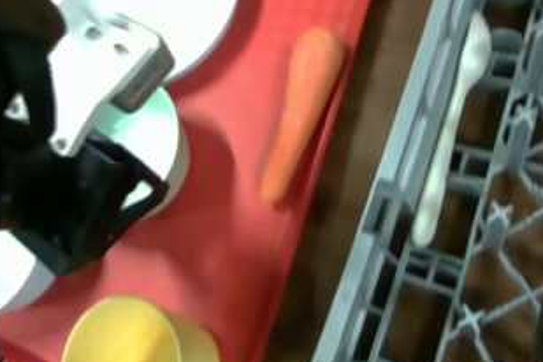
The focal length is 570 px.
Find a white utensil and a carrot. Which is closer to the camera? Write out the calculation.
White utensil: pixel (477, 41), depth ≈ 36.3 cm
Carrot: pixel (322, 50), depth ≈ 40.3 cm
Depths: 36.3 < 40.3
Closer to the camera: white utensil
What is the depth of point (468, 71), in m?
0.364
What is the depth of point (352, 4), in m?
0.449
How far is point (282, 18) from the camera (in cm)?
46.6
